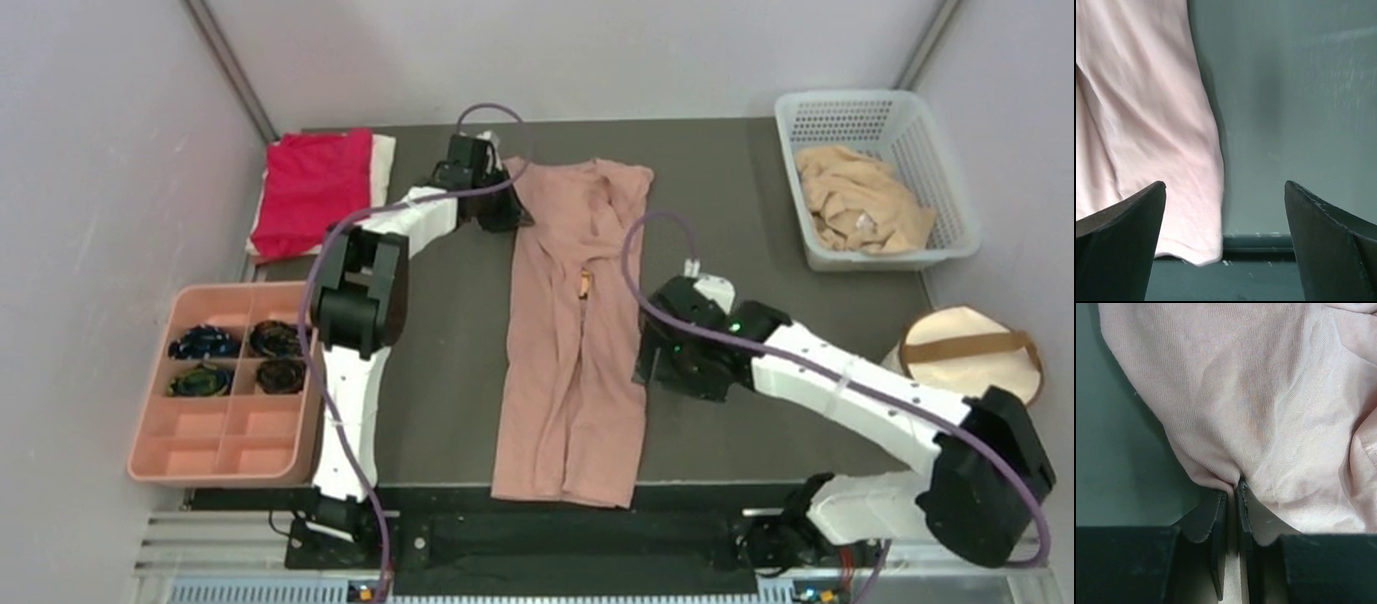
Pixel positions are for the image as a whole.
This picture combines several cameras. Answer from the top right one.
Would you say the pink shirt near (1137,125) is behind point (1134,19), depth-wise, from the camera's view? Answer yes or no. yes
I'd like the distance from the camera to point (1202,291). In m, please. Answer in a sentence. From where the picture was taken, point (1202,291) is about 0.312 m away.
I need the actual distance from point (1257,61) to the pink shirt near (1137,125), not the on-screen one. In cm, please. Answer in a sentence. The real-world distance between point (1257,61) and the pink shirt near (1137,125) is approximately 12.2 cm.
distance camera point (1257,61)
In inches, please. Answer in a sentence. The distance between the lens and point (1257,61) is 7.3 in.
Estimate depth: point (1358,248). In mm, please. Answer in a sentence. From the viewpoint of this photo, point (1358,248) is 65 mm away.
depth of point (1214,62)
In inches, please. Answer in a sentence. From where the picture was taken, point (1214,62) is about 7.6 in away.
